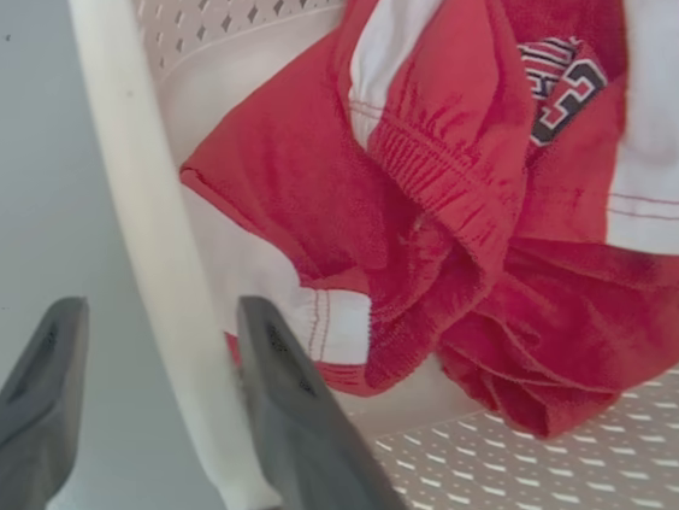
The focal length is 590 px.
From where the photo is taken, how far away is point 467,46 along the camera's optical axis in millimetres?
194

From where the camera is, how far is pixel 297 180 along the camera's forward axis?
0.697 ft

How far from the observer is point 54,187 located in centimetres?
22.9

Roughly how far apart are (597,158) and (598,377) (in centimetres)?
7.3

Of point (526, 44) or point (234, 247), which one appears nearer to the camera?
point (234, 247)

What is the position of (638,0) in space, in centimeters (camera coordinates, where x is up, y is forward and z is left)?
(8.8, 23.0, -10.1)

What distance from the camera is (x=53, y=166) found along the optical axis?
0.229 m

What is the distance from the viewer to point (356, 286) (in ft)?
0.652

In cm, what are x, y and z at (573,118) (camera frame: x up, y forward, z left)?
(4.8, 23.3, -7.9)

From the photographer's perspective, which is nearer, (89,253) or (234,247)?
(234,247)

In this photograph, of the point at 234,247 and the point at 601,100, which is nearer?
the point at 234,247

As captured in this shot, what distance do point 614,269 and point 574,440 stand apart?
63 millimetres

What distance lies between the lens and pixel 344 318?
0.196 m

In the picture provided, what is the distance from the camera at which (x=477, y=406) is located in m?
0.254

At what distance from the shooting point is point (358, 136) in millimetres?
209

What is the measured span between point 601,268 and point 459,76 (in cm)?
8.5

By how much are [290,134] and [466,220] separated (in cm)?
6.8

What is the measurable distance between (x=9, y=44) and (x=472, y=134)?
0.190m

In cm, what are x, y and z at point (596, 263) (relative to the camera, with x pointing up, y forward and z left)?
(-0.2, 22.8, -8.4)

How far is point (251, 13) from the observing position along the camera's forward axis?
0.222 metres

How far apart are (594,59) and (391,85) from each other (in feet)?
0.258
